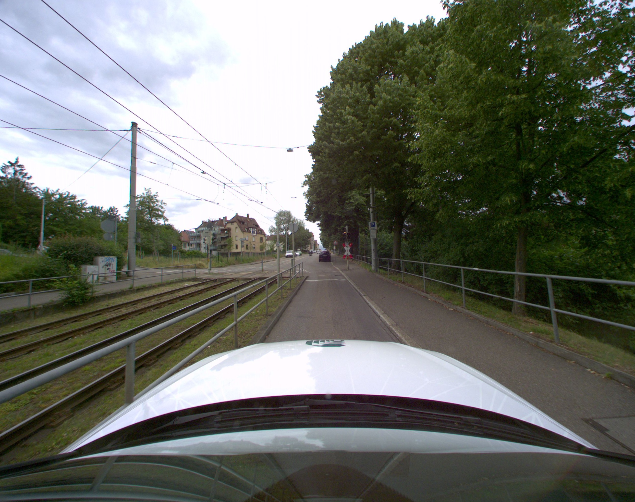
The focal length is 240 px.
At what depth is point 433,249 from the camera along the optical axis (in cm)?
902

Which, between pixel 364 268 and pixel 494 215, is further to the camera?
pixel 364 268

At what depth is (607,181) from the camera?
391 centimetres

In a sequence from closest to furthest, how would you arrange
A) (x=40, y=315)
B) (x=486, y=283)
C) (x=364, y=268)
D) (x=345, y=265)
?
(x=486, y=283)
(x=40, y=315)
(x=364, y=268)
(x=345, y=265)

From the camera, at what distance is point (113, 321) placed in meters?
7.17

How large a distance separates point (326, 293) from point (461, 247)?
4.75 m

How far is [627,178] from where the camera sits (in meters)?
3.77

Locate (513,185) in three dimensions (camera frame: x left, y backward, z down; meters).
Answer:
(-4.16, -5.18, -1.37)

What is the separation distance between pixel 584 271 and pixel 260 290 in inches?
471

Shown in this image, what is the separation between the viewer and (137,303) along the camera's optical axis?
32.4 ft

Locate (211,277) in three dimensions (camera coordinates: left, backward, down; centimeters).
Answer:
(837, -1799, 207)

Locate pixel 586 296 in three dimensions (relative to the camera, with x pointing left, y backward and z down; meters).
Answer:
(-7.42, -6.67, 1.30)

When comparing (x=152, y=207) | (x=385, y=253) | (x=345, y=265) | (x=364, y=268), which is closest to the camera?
(x=364, y=268)

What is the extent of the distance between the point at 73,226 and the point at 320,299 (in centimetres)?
5439

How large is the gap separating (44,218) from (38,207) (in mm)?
1968

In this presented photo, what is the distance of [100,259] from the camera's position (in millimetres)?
12827

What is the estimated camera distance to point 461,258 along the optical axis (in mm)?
7148

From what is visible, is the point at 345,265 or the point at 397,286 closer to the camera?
the point at 397,286

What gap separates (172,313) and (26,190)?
169ft

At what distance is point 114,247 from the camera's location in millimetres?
14329

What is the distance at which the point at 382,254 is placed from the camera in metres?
21.4

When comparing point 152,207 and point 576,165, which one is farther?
point 152,207

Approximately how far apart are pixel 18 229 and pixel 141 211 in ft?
58.8
